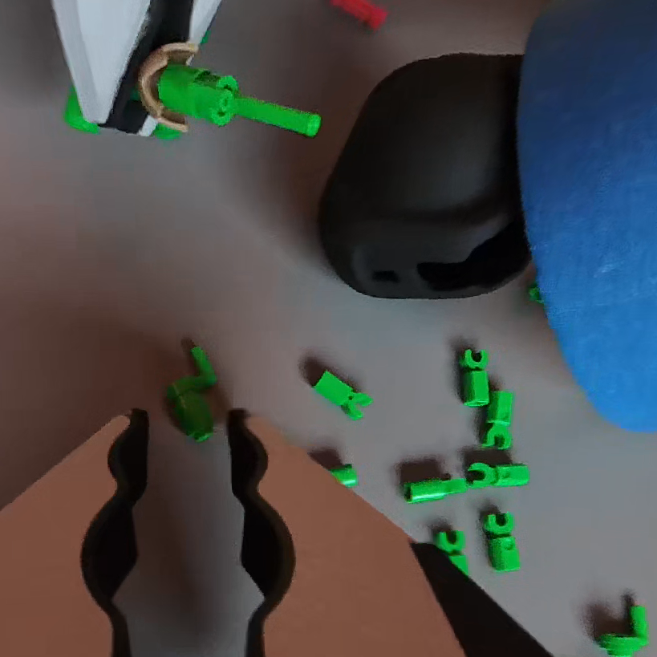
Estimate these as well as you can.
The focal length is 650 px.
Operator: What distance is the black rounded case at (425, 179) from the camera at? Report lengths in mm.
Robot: 144 mm
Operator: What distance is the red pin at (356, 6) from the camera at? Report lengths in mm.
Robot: 201 mm
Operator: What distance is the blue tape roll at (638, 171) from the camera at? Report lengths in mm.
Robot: 126 mm
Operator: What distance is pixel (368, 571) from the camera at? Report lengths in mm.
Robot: 87 mm
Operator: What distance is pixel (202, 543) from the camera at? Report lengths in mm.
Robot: 143 mm
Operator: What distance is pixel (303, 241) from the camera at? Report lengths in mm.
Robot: 177 mm
